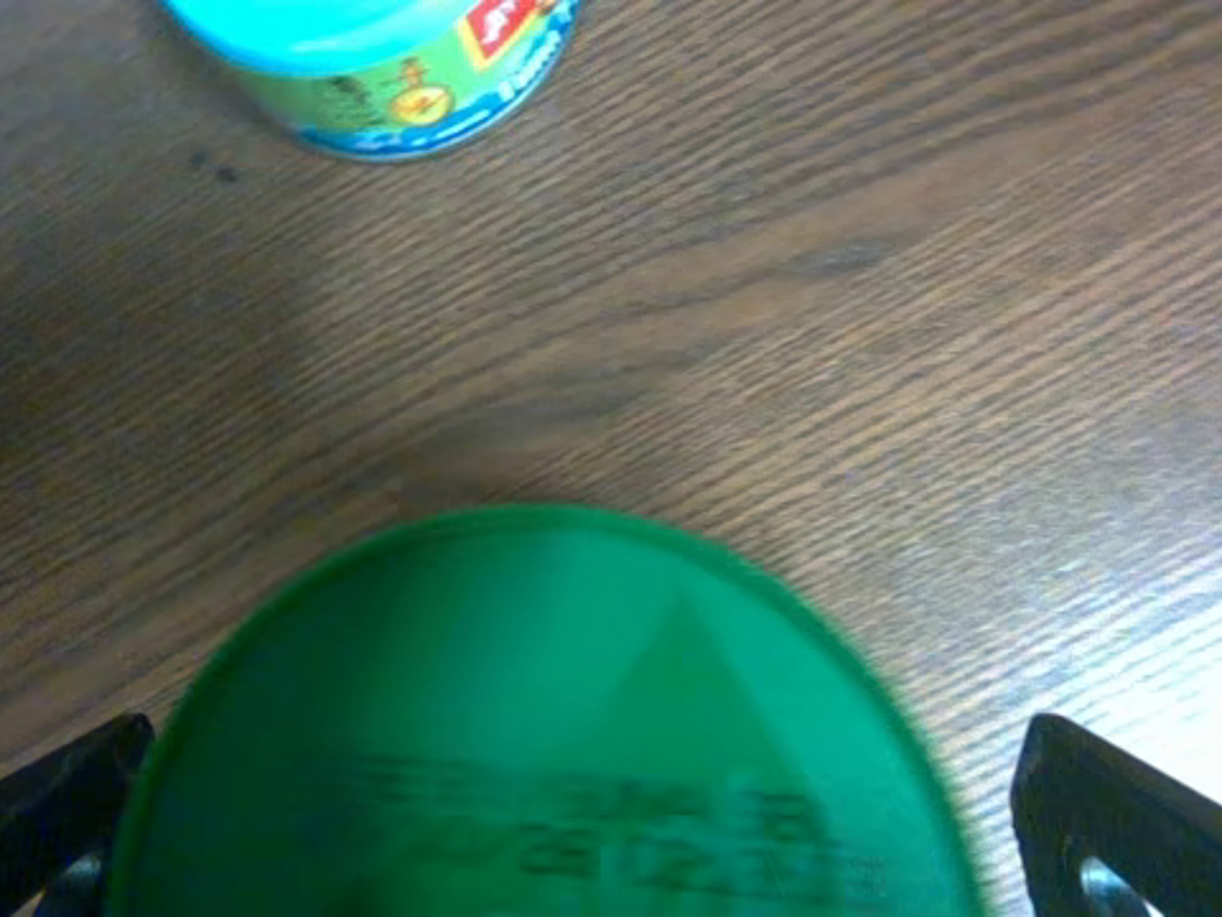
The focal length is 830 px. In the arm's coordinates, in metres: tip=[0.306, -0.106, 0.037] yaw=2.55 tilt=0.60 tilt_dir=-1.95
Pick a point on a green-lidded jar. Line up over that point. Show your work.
Green-lidded jar: pixel (535, 717)
Spot straight below the gripper: (591, 759)
Gap right in the image ≈ 0.001 m
Gap up in the image ≈ 0.011 m
Image right, in the arm's axes = (cos(yaw), sin(yaw)) = (cos(2.55), sin(2.55)) = (-0.830, 0.558)
Image up, in the arm's axes = (-sin(yaw), cos(yaw)) = (-0.558, -0.830)
Move = gap right × image right + gap up × image up = 0.001 × (-0.830, 0.558) + 0.011 × (-0.558, -0.830) = (-0.007, -0.009) m
Goal = tip + move = (0.306, -0.106) + (-0.007, -0.009) = (0.299, -0.115) m
Length of the move = √((-0.007)² + (-0.009)²) = 0.011 m
Lined up before moving (within 0.02 m)? 0.011 < 0.02, so yes
